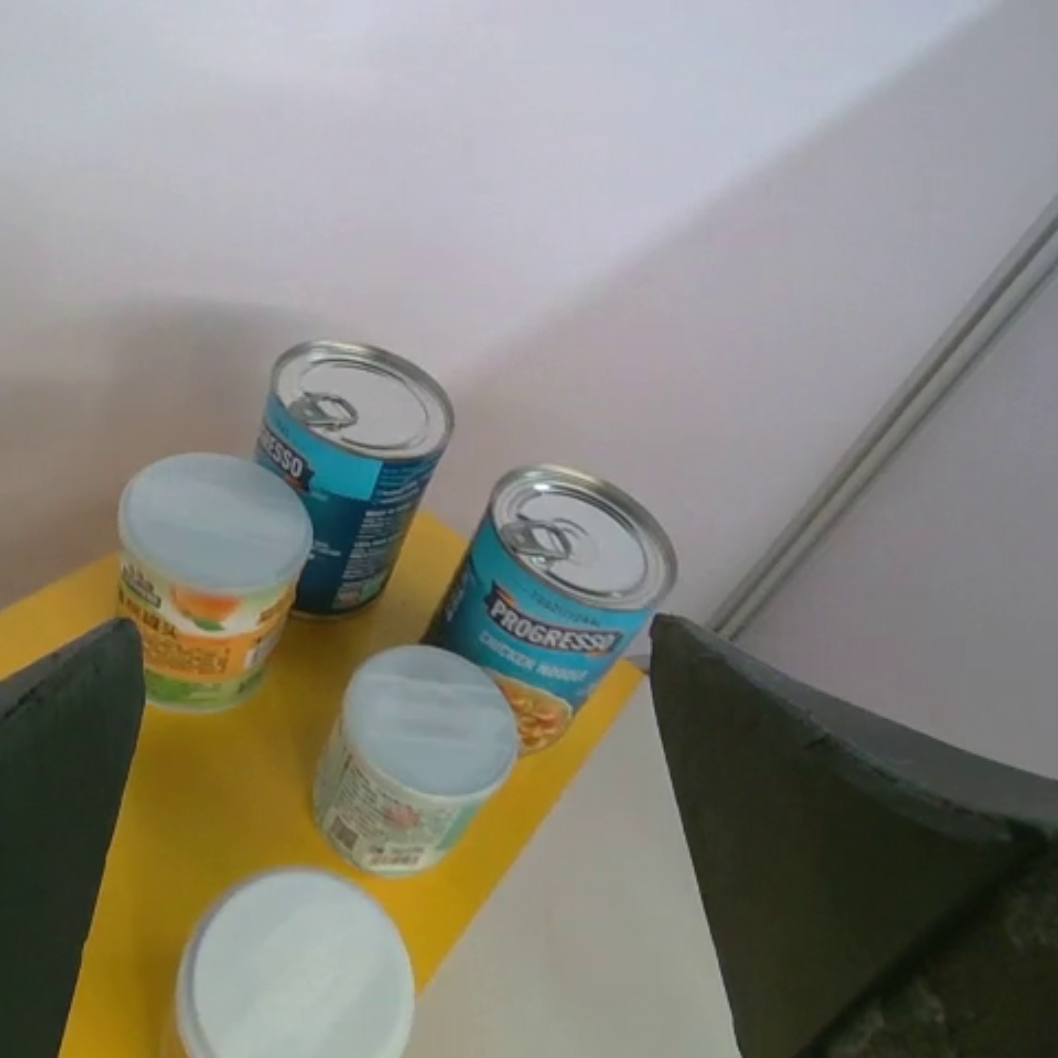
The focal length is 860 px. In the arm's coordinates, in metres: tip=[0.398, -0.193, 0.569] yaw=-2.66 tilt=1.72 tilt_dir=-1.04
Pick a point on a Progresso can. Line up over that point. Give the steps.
Progresso can: pixel (565, 574)
Going straight down, the gripper lands at: (250, 957)
Error right in the image ≈ 0.102 m
Error up in the image ≈ 0.148 m
Image right, in the arm's axes = (cos(yaw), sin(yaw)) = (cos(-2.66), sin(-2.66)) = (-0.886, -0.463)
Image up, in the arm's axes = (-sin(yaw), cos(yaw)) = (0.463, -0.886)
Move = error right · image right + error up · image up = 0.102 · (-0.886, -0.463) + 0.148 · (0.463, -0.886) = (-0.022, -0.178) m
Target = tip + move = (0.398, -0.193) + (-0.022, -0.178) = (0.376, -0.371) m
Length of the move = √((-0.022)² + (-0.178)²) = 0.179 m
Lined up to begin with (within 0.02 m)? 0.179 ≥ 0.02, so no
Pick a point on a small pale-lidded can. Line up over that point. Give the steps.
Small pale-lidded can: pixel (424, 743)
Going straight down, the gripper lands at: (250, 957)
Error right in the image ≈ 0.054 m
Error up in the image ≈ 0.084 m
Image right, in the arm's axes = (cos(yaw), sin(yaw)) = (cos(-2.66), sin(-2.66)) = (-0.886, -0.463)
Image up, in the arm's axes = (-sin(yaw), cos(yaw)) = (0.463, -0.886)
Move = error right · image right + error up · image up = 0.054 · (-0.886, -0.463) + 0.084 · (0.463, -0.886) = (-0.009, -0.099) m
Target = tip + move = (0.398, -0.193) + (-0.009, -0.099) = (0.389, -0.292) m
Length of the move = √((-0.009)² + (-0.099)²) = 0.099 m
Lined up to begin with (within 0.02 m)? 0.099 ≥ 0.02, so no
